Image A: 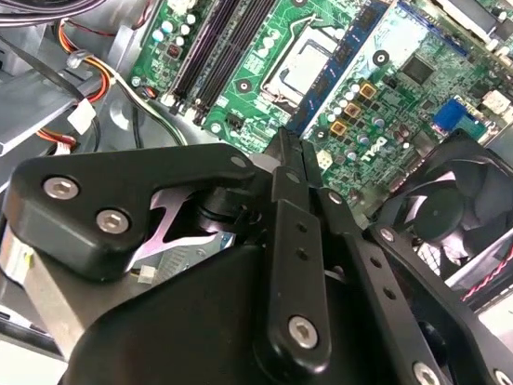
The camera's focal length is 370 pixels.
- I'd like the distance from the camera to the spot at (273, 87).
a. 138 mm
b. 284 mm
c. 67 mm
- b.
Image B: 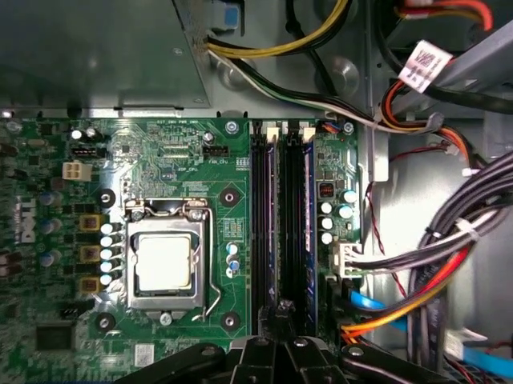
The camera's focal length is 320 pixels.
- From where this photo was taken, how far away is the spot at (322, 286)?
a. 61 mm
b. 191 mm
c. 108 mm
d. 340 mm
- b.
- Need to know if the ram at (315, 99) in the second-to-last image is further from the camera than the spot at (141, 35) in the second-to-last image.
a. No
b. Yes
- a.
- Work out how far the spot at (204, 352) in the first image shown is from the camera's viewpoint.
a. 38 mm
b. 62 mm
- b.
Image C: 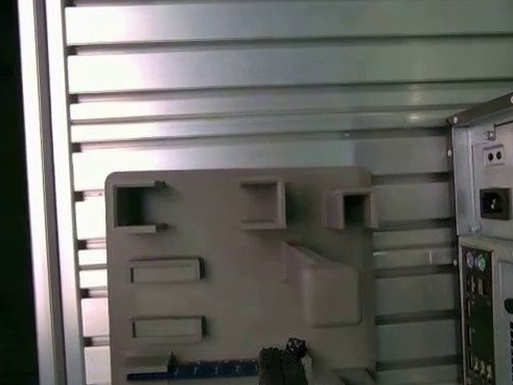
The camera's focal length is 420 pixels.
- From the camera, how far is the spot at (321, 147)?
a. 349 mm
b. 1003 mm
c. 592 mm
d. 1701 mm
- a.
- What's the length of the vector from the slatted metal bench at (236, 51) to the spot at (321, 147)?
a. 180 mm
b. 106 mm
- b.
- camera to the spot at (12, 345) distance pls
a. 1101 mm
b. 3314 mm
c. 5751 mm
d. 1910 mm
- a.
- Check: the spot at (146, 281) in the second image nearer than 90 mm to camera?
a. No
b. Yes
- a.
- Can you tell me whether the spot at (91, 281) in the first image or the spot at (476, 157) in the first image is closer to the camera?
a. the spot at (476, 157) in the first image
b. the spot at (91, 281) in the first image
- b.
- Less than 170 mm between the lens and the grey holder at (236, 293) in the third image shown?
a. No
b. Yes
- a.
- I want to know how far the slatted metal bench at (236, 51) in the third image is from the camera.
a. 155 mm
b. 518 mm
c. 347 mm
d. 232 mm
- c.
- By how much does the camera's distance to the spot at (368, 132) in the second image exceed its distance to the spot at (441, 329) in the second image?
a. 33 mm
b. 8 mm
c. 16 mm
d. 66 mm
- d.
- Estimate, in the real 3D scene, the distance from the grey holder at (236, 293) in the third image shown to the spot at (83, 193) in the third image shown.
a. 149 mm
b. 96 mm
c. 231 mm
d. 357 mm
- a.
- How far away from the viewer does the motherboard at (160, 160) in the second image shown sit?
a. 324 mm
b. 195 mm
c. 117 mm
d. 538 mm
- b.
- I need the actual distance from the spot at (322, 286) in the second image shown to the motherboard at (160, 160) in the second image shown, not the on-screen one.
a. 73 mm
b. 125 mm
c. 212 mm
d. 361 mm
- b.
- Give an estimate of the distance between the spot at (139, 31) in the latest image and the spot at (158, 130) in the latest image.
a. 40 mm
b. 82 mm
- b.
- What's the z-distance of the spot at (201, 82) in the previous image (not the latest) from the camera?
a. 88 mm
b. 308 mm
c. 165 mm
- c.
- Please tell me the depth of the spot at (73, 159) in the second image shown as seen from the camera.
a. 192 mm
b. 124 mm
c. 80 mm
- a.
